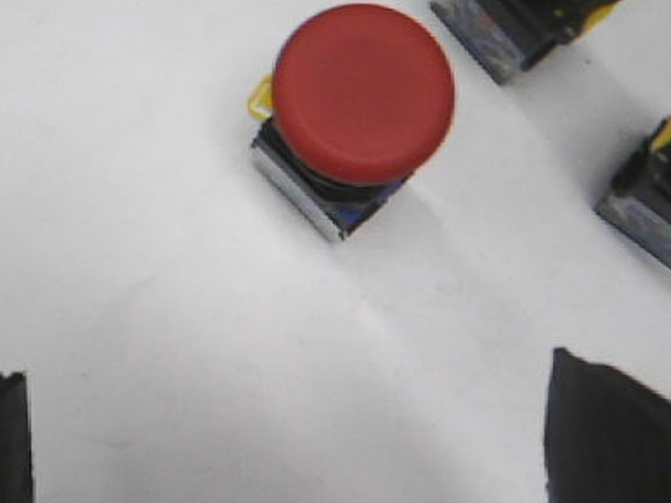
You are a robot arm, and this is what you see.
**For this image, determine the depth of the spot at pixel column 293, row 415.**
approximately 23.6 cm

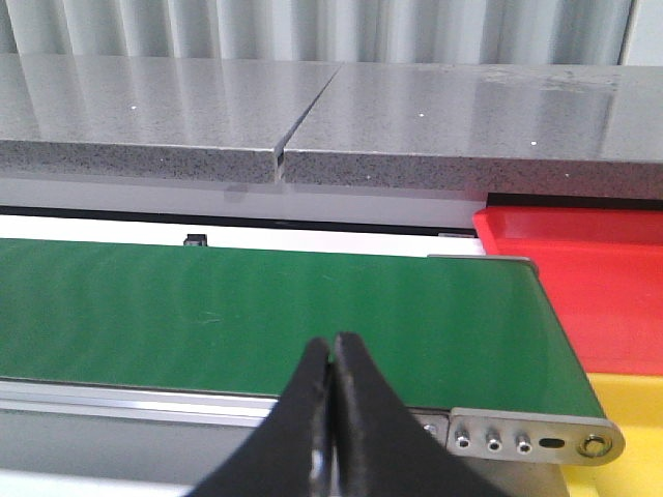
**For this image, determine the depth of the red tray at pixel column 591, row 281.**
approximately 48.3 cm

